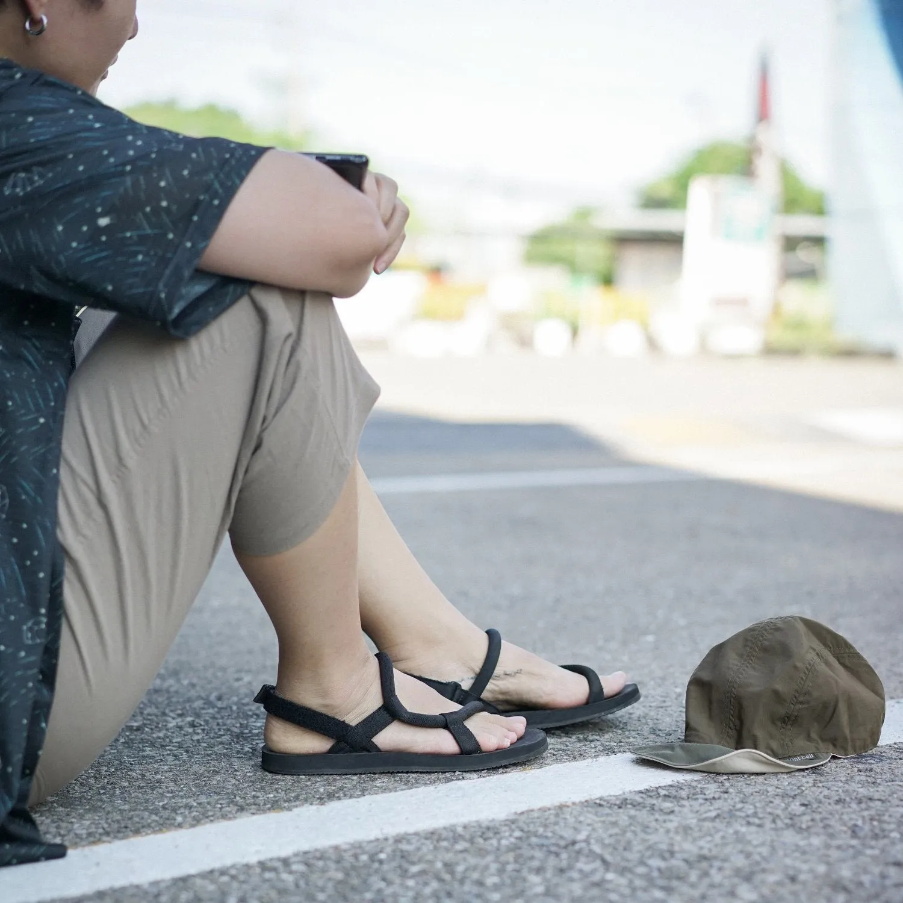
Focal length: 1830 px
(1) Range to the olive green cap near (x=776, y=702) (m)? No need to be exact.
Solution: 1.88m from the camera.
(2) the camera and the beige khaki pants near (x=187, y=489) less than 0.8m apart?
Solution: no
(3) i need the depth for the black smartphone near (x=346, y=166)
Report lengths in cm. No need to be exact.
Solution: Approximately 167cm.
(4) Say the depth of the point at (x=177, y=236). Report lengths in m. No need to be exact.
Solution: Approximately 1.57m.
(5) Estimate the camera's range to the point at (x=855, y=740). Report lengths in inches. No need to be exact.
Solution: That's 75in.
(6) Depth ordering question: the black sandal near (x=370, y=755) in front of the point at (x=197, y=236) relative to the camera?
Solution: no
